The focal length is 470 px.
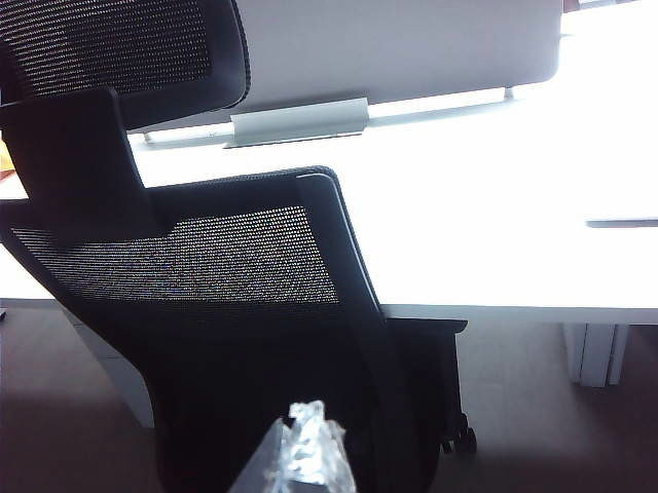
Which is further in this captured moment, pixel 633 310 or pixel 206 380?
pixel 206 380

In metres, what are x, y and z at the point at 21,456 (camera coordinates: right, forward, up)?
(-0.991, 1.470, -0.669)

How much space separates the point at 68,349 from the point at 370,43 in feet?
5.408

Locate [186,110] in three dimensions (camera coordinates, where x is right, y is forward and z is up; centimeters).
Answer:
(-12.8, 40.5, 11.6)

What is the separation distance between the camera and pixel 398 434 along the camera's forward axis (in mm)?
662

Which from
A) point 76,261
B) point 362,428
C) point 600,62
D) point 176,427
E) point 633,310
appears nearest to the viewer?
point 633,310

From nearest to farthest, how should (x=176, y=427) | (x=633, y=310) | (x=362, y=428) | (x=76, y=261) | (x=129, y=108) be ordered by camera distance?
(x=129, y=108) < (x=633, y=310) < (x=76, y=261) < (x=362, y=428) < (x=176, y=427)

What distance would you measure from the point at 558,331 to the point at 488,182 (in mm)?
875

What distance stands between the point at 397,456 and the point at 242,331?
11.47 inches

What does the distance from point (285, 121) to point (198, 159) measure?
0.237 meters

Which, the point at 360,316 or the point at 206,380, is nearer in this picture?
the point at 360,316

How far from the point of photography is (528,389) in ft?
4.263

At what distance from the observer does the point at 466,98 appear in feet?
3.688

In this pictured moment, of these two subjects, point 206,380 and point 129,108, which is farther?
point 206,380

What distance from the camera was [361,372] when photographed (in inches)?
25.00

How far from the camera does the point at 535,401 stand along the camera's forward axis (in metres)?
1.269

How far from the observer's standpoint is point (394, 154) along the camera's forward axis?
3.126 feet

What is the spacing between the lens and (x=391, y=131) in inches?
41.37

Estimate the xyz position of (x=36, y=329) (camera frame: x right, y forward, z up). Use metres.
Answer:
(-1.293, 2.035, -0.365)

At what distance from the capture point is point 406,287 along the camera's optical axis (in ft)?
1.985

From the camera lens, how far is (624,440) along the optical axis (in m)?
1.133

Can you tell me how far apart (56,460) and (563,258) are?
1.556 meters

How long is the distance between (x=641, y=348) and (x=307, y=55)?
1.215 m
